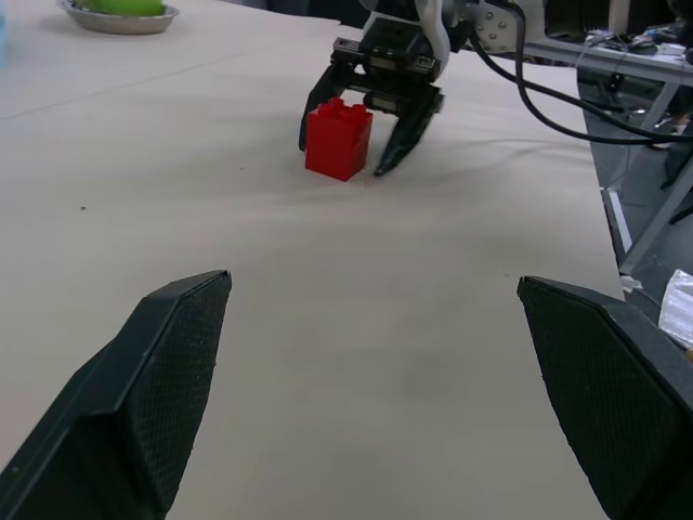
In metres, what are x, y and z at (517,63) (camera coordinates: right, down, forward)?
(0.134, -0.156, 0.332)

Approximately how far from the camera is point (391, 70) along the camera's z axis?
298 millimetres

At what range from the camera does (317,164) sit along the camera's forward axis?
287 mm

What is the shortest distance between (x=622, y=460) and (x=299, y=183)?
22.6cm

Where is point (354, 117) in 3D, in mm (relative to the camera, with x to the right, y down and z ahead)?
(5, -91, 270)

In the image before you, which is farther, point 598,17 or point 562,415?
point 598,17

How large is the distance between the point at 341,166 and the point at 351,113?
0.111ft

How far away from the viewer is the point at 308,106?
0.304 metres

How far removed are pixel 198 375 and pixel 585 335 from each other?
0.232 ft

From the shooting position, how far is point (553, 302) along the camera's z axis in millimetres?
85

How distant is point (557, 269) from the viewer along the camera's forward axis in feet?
0.759

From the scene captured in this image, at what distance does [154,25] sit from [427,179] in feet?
1.446

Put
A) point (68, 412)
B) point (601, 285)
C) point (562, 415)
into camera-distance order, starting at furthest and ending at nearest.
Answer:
point (601, 285), point (562, 415), point (68, 412)

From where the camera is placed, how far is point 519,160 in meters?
0.339

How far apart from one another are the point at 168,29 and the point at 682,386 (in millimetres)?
656

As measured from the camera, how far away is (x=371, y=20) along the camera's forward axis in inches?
11.51

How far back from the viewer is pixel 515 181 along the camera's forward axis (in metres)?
0.307

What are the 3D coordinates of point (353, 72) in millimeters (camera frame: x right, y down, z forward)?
(5, -140, 312)

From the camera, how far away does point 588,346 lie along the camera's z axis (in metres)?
0.075

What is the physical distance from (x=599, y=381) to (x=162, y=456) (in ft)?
0.236

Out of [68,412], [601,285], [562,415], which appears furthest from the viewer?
[601,285]

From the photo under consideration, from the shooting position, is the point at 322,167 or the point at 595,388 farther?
the point at 322,167

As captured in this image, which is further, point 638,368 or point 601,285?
point 601,285
